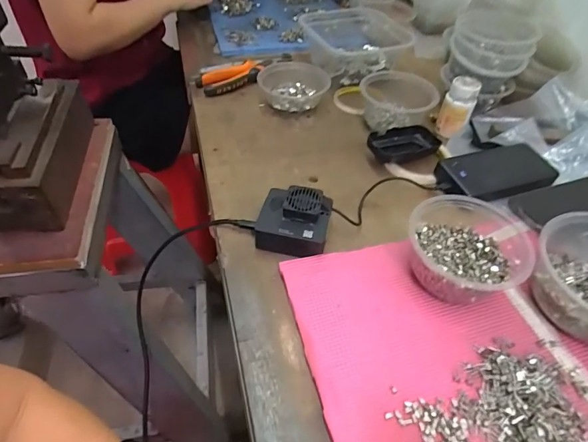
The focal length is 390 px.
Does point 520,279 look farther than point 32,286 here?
No

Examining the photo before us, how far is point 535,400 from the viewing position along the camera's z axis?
32.7cm

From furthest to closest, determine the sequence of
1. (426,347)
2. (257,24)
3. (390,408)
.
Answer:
(257,24) > (426,347) > (390,408)

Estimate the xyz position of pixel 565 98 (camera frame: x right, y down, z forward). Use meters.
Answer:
(0.420, -0.189, 0.609)

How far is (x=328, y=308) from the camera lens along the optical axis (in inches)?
15.34

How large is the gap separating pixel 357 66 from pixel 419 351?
492 millimetres

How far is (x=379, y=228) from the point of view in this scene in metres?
0.478

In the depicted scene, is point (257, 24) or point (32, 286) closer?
point (32, 286)

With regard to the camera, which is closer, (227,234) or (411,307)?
(411,307)

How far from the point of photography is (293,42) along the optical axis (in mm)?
787

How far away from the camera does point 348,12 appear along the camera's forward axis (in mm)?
744

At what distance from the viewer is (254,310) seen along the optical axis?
400mm

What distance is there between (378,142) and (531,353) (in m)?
0.313

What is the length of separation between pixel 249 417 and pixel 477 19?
1.997ft

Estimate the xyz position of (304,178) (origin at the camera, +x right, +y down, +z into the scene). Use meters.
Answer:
(0.014, -0.058, 0.535)

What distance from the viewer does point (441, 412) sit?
1.066ft

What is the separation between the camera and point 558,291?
1.210 feet

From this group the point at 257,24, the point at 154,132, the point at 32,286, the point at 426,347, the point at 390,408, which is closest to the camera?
the point at 390,408

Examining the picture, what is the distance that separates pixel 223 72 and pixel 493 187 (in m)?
0.457

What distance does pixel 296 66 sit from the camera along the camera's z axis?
0.643 meters

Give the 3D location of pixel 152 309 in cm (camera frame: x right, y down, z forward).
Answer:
(-40.0, 24.9, 111.5)

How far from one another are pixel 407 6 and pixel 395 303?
76.3 cm

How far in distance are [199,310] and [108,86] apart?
1.824 feet
